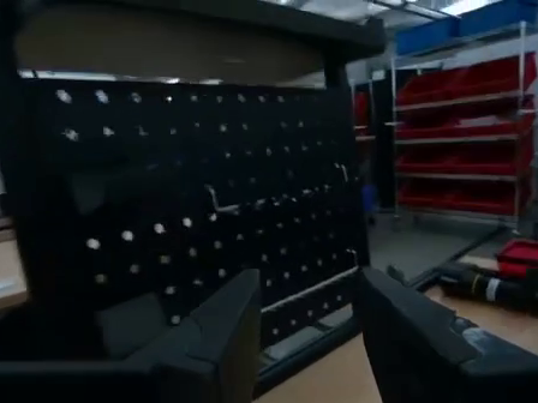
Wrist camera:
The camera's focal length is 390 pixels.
1. Measure the sideways offset of the black perforated peg board near x=192, y=205 from the jaws.
left: 0.103 m
2. If we only count the gripper's forward direction, how far is the black perforated peg board near x=192, y=205 from the fingertips?
0.295 m
